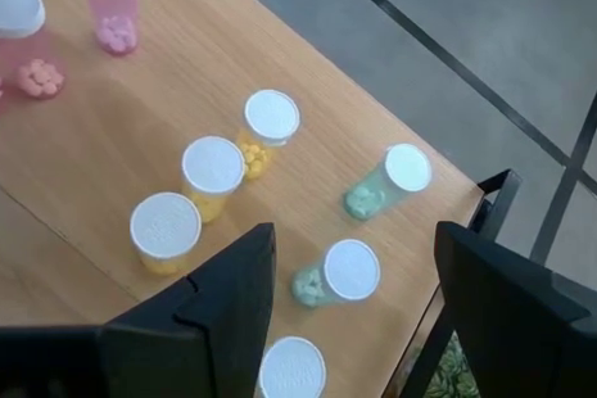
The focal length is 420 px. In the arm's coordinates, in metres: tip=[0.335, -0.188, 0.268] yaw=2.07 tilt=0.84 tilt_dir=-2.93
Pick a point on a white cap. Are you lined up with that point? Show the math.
White cap: at (4, 4)
Where the gripper would land if it went straight down: (268, 300)
Error right in the picture ≈ -0.131 m
Error up in the picture ≈ 0.106 m
Picture right, in the arm's axes = (cos(yaw), sin(yaw)) = (cos(2.07), sin(2.07)) = (-0.479, 0.878)
Picture up, in the arm's axes = (-sin(yaw), cos(yaw)) = (-0.878, -0.479)
Move = error right × picture right + error up × picture up = -0.131 × (-0.479, 0.878) + 0.106 × (-0.878, -0.479) = (-0.030, -0.166) m
Goal = tip + move = (0.335, -0.188) + (-0.030, -0.166) = (0.305, -0.354) m
Length of the move = √((-0.030)² + (-0.166)²) = 0.169 m
Lined up (within 0.02 m)? 0.169 ≥ 0.02, so no
